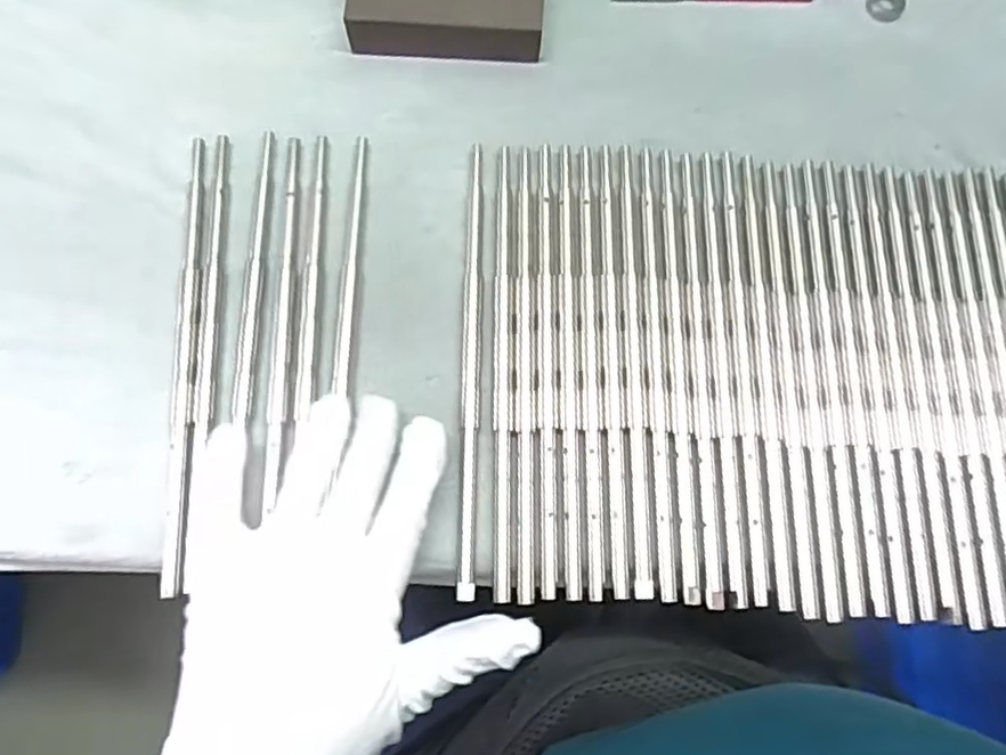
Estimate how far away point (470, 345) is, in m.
0.336
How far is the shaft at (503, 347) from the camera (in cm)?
33.7
